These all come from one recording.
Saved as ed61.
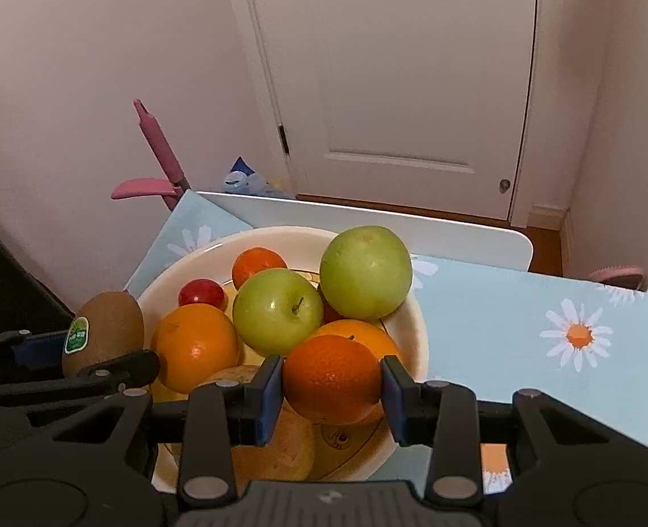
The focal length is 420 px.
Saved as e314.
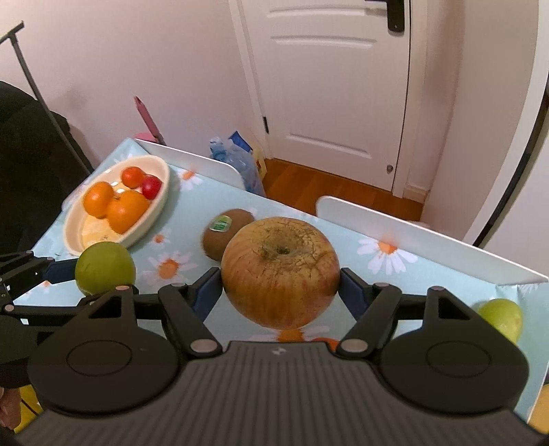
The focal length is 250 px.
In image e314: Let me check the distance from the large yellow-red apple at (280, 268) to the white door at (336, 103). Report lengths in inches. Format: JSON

{"value_in": 45.6}

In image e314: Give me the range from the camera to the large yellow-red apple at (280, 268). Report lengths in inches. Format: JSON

{"value_in": 4.5}

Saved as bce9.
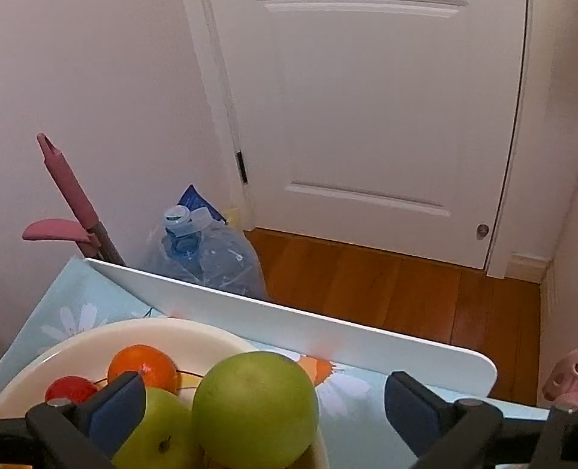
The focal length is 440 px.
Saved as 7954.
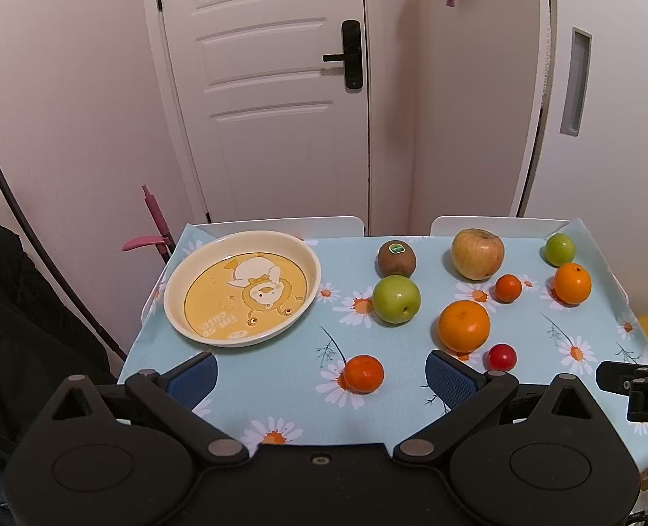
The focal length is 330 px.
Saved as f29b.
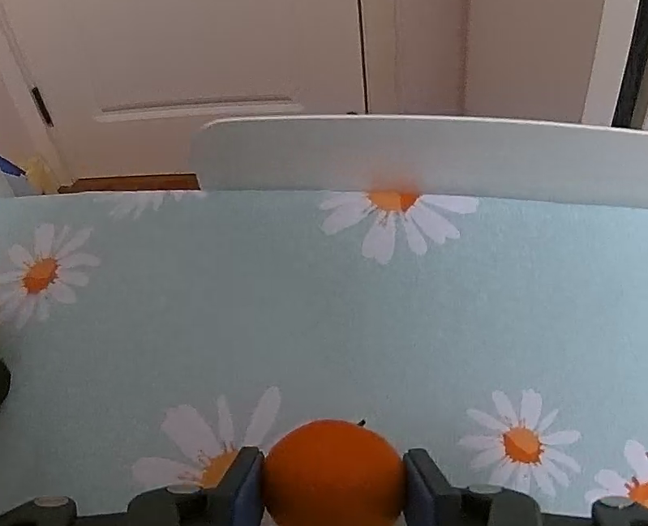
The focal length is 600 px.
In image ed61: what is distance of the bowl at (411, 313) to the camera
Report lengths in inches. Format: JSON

{"value_in": 9.7}

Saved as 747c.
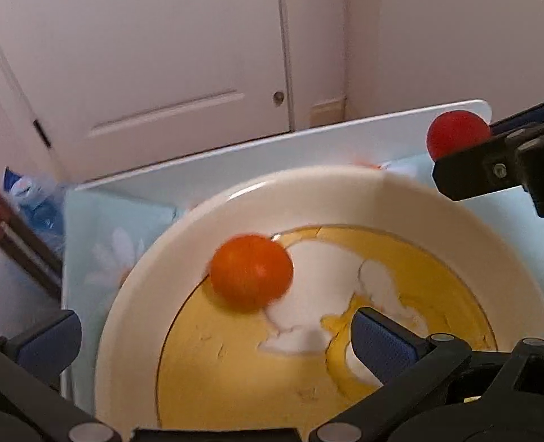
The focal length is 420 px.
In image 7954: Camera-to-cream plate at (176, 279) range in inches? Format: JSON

{"value_in": 16.0}

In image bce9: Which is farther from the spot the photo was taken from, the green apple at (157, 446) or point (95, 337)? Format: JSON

{"value": "point (95, 337)"}

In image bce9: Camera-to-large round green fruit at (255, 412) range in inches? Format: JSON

{"value_in": 6.2}

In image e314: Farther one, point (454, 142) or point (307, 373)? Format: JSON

{"value": "point (454, 142)"}

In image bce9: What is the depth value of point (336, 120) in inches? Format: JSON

{"value_in": 45.5}

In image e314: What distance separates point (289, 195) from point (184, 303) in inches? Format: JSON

{"value_in": 52.5}

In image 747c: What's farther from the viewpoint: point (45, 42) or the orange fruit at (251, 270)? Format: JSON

{"value": "point (45, 42)"}

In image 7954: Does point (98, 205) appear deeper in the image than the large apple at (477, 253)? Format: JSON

{"value": true}

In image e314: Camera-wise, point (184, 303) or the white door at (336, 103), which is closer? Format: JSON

{"value": "point (184, 303)"}

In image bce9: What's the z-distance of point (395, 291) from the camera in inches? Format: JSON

{"value_in": 50.4}

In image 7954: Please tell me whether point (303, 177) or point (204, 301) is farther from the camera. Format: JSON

{"value": "point (303, 177)"}

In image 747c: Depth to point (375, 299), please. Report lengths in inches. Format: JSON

{"value_in": 8.1}

